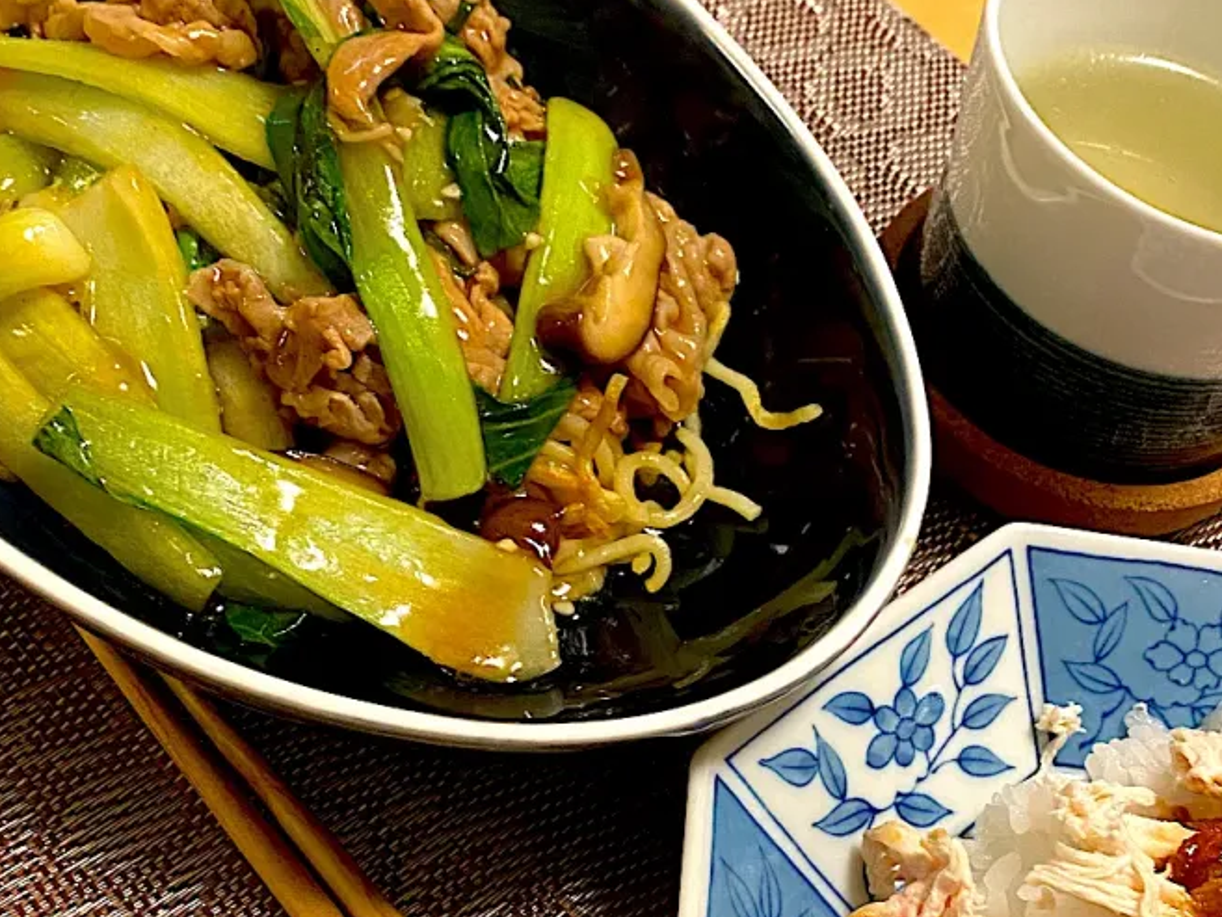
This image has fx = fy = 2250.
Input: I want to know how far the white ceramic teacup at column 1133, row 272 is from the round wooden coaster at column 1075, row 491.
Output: 49mm.
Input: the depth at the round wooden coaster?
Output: 367mm.
